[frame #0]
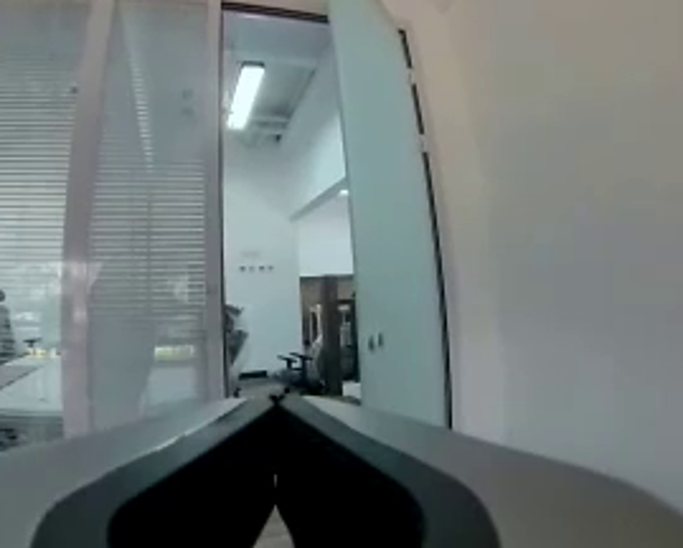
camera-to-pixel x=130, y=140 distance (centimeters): 103
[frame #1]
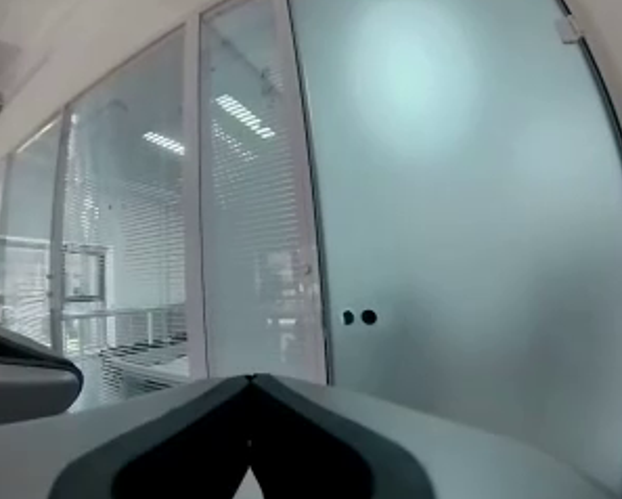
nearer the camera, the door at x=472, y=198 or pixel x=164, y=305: door at x=472, y=198
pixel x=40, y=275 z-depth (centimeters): 142
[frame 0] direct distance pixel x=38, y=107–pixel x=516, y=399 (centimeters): 201
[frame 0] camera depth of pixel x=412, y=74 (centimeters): 149
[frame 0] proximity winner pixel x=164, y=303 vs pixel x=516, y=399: pixel x=164, y=303
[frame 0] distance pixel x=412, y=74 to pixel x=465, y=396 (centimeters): 133
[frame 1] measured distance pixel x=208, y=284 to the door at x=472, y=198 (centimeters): 80
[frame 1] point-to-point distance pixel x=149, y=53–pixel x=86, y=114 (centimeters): 52
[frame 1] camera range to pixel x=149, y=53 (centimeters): 117
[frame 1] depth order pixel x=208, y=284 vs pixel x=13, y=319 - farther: pixel x=13, y=319
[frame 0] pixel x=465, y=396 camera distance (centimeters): 147
